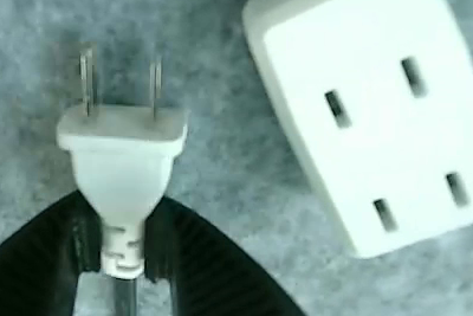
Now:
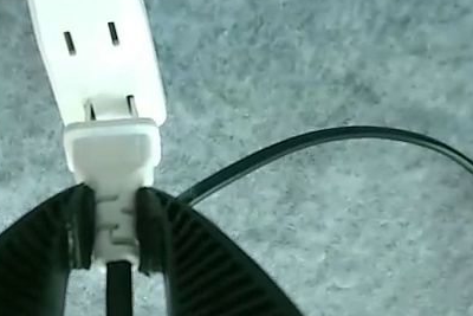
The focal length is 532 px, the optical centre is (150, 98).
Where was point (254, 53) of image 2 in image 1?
out of view
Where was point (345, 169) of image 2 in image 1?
out of view
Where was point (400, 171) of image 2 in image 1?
out of view
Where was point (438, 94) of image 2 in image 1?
out of view
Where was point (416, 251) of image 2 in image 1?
out of view
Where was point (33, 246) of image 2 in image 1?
on the gripper
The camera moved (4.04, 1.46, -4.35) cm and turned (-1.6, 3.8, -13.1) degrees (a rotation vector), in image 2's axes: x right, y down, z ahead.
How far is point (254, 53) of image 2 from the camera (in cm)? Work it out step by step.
Match in image 1: out of view, so can't triangulate
Depth by eye ≈ 12.9 cm
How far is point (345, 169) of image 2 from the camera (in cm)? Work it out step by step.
Match in image 1: out of view, so can't triangulate
Depth by eye ≈ 14.0 cm
